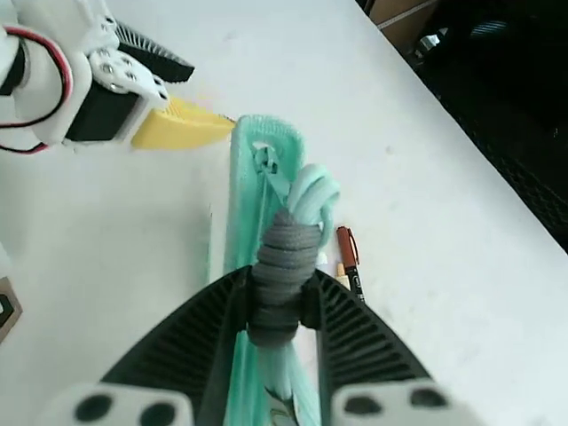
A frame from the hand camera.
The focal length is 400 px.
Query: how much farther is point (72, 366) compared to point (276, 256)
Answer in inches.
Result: 6.6 in
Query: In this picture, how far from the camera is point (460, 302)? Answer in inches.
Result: 15.9 in
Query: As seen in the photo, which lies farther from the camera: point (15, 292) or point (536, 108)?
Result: point (536, 108)
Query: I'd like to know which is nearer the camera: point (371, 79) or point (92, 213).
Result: point (92, 213)
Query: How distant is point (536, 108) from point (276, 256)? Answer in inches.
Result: 22.2 in
